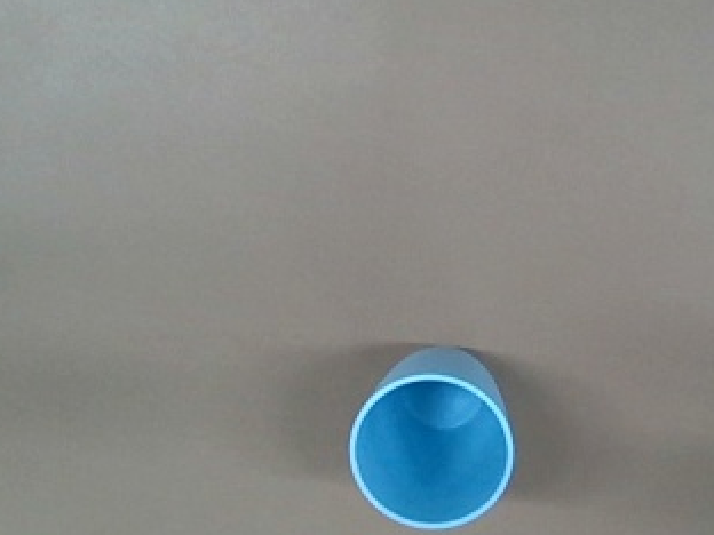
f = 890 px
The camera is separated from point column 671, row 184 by 48.2 cm.
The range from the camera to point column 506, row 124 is 49.1 cm.
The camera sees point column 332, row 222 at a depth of 51.5 cm.
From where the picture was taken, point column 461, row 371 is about 44.4 cm away.
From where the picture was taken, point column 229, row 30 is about 50.6 cm away.
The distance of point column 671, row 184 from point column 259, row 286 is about 24.4 cm.
